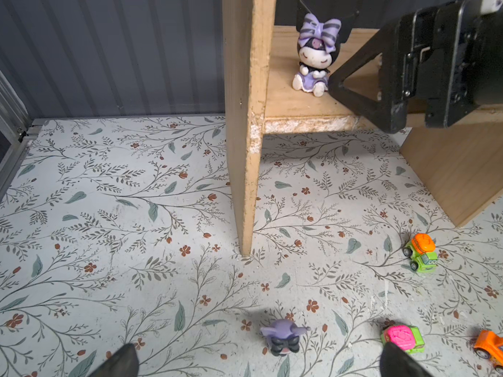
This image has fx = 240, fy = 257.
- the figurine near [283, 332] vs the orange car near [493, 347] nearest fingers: figurine
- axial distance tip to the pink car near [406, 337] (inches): 5.3
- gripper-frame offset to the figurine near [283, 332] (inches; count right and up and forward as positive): 1.2, -5.3, 4.8
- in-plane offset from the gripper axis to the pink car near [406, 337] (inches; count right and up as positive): 7.0, -6.2
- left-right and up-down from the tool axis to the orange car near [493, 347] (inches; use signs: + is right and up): 11.5, -7.1
